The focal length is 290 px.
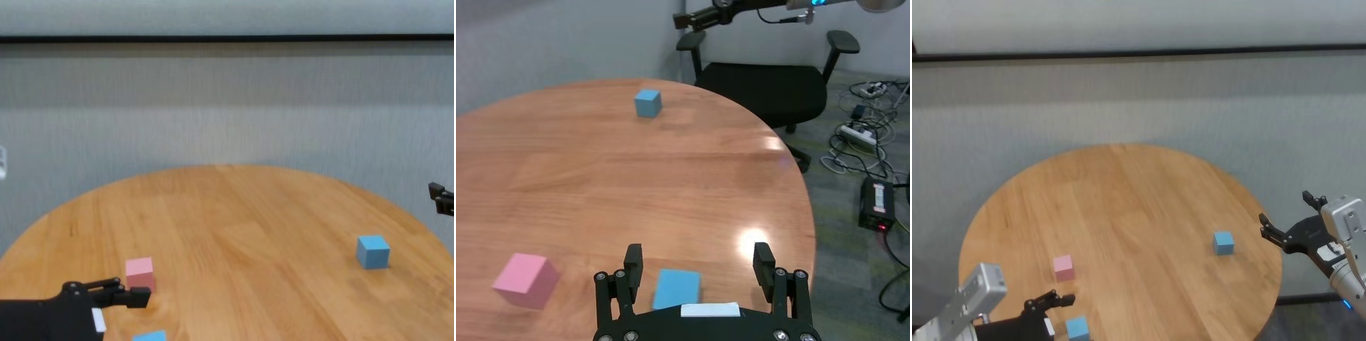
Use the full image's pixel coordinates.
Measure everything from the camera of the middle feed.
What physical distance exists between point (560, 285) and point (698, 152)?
21.2 centimetres

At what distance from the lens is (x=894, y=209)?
4.015ft

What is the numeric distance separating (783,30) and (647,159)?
1.162 m

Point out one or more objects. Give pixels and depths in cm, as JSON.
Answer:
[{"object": "black office chair", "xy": [770, 87], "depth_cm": 118.3}, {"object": "pink block", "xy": [521, 280], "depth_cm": 21.1}, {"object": "power brick", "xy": [876, 204], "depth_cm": 115.6}]

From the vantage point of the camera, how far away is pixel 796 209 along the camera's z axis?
0.924ft

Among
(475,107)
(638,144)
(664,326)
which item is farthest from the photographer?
(475,107)

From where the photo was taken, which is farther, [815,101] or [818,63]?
[818,63]

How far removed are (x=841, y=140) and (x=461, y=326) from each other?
1758 millimetres

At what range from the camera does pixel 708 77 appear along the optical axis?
4.252ft

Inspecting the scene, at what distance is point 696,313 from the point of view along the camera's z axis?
0.105 meters

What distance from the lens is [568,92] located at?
0.523 metres

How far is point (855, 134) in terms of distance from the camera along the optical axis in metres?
1.518

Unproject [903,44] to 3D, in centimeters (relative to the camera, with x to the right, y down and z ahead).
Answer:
(89.3, -51.0, 116.3)

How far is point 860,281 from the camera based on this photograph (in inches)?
39.28

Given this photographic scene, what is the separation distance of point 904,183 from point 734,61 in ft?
3.234

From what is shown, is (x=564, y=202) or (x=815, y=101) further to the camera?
(x=815, y=101)

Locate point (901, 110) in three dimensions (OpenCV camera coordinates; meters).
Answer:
(1.375, -0.375, 1.794)

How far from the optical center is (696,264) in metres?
0.244
